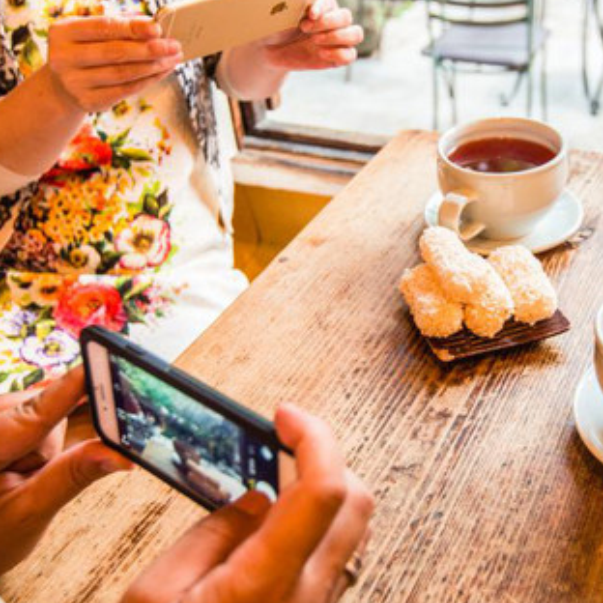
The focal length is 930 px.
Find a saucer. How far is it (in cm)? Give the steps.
Position in the image: (538, 236)
Endpoints: (426, 223), (582, 225)
Apparent size = sqrt((582 - 426)^2 + (225 - 223)^2) = 156 px
Actual size ≈ 13.0 cm
Depth = focal length * actual size / apparent size = 930 * 13.0 / 156 = 77.5 cm
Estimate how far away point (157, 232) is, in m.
0.96
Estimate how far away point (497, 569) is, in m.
0.51
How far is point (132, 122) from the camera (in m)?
0.93
